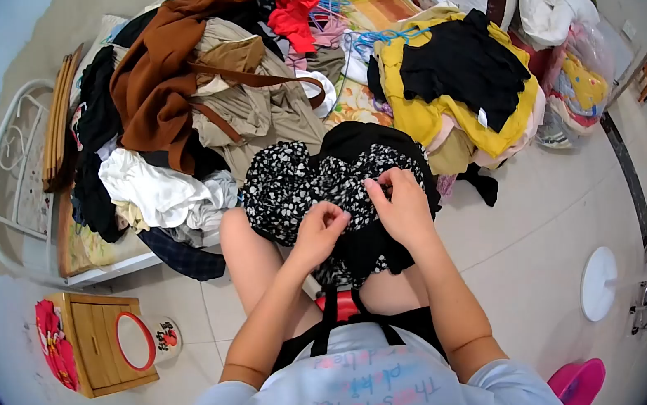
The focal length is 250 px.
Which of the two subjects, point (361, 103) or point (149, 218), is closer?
point (149, 218)

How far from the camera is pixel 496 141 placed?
491 millimetres

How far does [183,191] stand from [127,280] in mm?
991

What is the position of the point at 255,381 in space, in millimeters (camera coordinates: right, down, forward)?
(-102, 274, 305)

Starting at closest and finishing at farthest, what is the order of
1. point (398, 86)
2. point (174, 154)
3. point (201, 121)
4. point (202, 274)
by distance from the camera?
point (174, 154) < point (201, 121) < point (398, 86) < point (202, 274)

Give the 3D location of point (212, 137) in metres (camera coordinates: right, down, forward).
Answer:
(-0.240, -0.137, 0.496)

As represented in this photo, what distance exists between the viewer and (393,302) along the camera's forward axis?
1.441ft

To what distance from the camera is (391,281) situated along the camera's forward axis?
0.44m

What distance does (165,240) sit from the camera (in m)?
0.58

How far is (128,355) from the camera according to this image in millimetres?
636

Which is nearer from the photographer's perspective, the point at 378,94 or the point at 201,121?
the point at 201,121

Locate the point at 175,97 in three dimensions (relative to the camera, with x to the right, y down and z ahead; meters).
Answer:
(-0.313, -0.217, 0.435)

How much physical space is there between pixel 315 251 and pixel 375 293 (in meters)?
0.17

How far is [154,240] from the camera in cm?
56.6

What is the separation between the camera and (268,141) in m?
0.60

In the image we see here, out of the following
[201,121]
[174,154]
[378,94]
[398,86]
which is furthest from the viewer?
[378,94]

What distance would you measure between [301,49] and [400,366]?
710 mm

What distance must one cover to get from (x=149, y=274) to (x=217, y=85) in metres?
1.05

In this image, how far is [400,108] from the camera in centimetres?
54.7

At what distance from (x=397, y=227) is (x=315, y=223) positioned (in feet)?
0.42

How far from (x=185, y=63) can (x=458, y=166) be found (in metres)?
0.72

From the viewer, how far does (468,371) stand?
0.25 metres

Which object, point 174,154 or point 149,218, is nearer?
point 174,154
